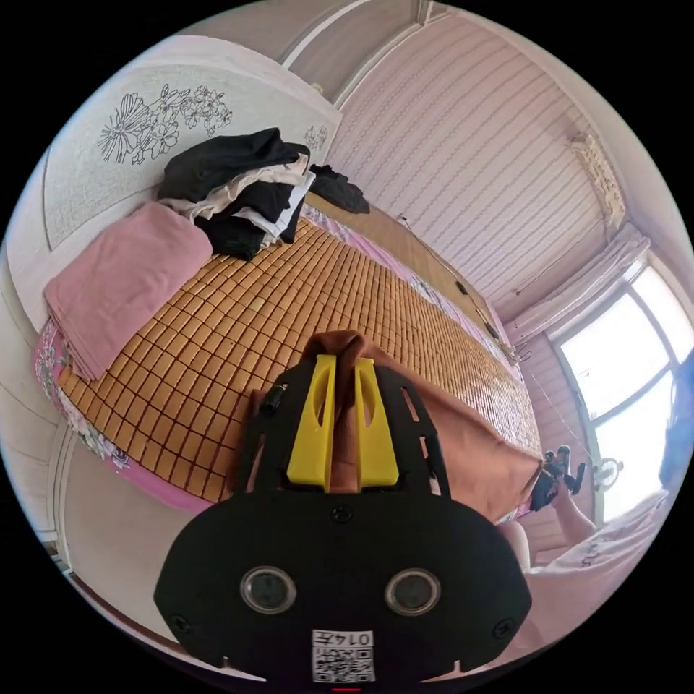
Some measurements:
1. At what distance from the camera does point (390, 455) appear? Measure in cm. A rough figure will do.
Roughly 7 cm from the viewpoint.
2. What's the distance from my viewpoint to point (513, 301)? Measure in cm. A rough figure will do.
216 cm from the camera.
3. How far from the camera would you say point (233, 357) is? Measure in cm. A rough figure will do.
34 cm, roughly.
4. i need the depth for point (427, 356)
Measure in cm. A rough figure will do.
Roughly 70 cm from the viewpoint.
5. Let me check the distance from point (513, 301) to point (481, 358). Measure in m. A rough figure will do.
Roughly 1.97 m in a straight line.
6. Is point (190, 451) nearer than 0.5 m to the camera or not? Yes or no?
Yes.
